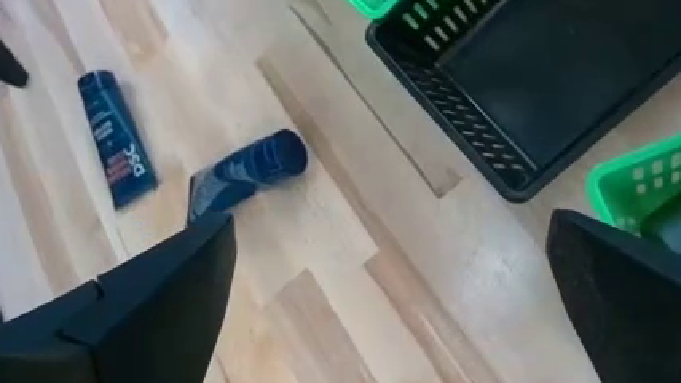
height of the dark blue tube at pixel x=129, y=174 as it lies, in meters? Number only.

0.026

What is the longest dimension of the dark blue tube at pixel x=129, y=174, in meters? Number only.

0.101

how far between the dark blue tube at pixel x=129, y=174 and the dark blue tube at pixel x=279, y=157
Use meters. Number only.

0.152

